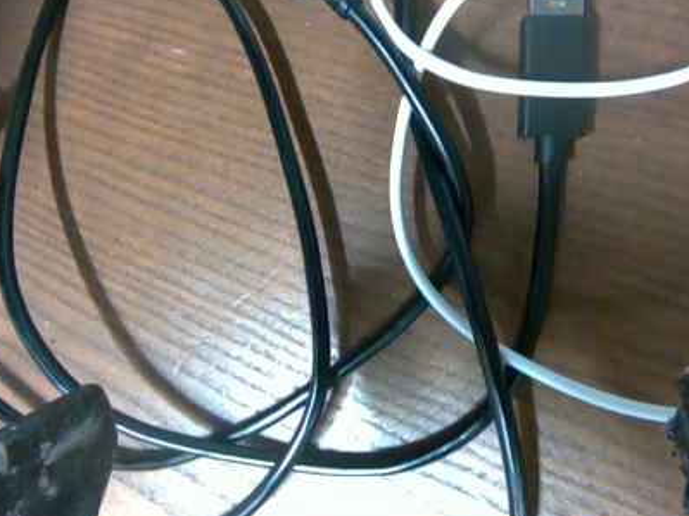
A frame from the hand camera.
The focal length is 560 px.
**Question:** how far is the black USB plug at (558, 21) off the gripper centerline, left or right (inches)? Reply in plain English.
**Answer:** The left-right offset of the black USB plug at (558, 21) with respect to the end effector is 1.6 in to the right.

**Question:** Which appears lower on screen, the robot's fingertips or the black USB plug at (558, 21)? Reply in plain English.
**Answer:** In the photo, the robot's fingertips appear lower than the black USB plug at (558, 21).

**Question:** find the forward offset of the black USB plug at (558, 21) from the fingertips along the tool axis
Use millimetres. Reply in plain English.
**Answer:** The approach depth from the fingertips to the black USB plug at (558, 21) is about 65 mm.

